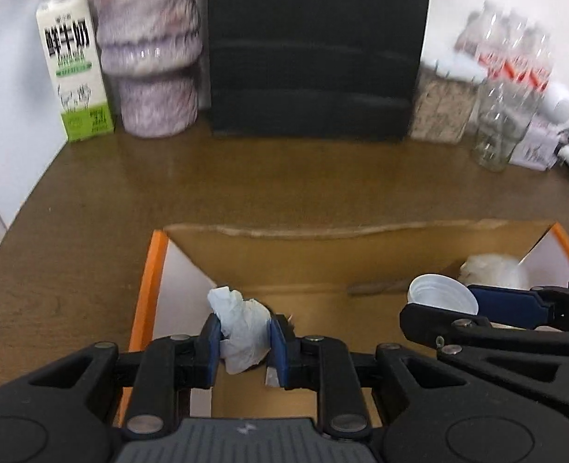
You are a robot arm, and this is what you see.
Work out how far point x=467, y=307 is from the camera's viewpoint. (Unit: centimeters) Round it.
The depth is 17 centimeters.
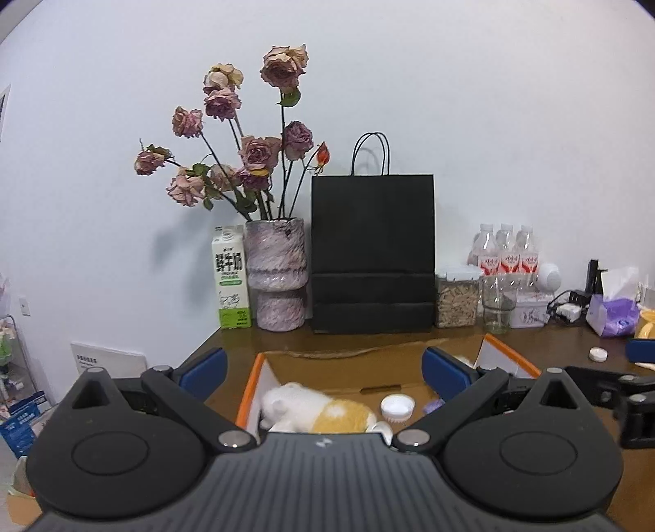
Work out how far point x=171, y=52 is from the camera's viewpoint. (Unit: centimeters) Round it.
The depth is 65 centimeters.
